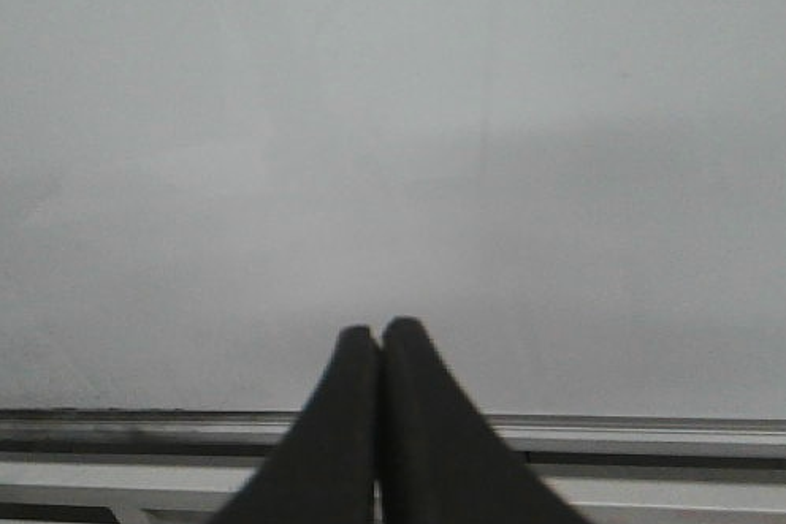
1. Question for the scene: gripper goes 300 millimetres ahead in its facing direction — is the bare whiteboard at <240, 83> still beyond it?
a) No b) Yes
a) No
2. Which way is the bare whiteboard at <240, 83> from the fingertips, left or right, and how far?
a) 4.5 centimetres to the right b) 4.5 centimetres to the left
b) 4.5 centimetres to the left
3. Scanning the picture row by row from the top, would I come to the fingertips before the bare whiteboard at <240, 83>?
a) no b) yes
a) no
